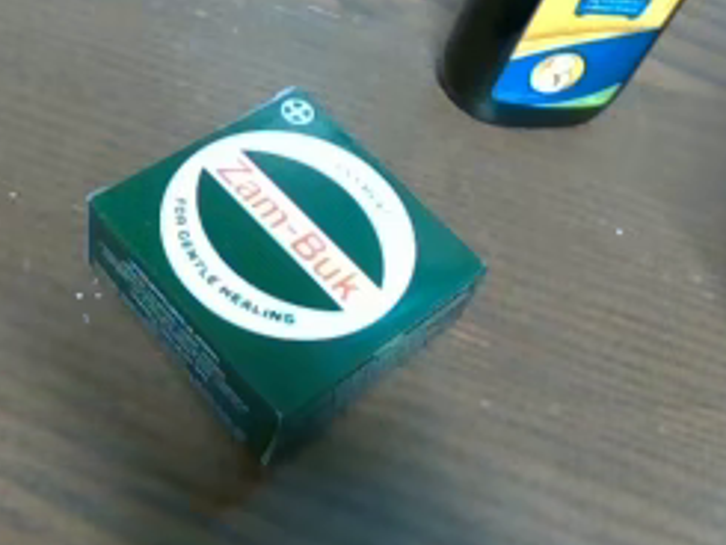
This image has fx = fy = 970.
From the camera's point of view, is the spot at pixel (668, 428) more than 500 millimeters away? No.
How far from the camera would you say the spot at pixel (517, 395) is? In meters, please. Approximately 0.234 meters.
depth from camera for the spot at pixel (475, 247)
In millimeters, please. Approximately 257 millimeters.
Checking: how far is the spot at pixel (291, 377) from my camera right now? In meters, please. Approximately 0.192 meters.
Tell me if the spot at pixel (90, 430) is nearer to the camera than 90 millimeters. No.
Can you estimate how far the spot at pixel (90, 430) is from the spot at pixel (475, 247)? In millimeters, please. Approximately 111 millimeters.
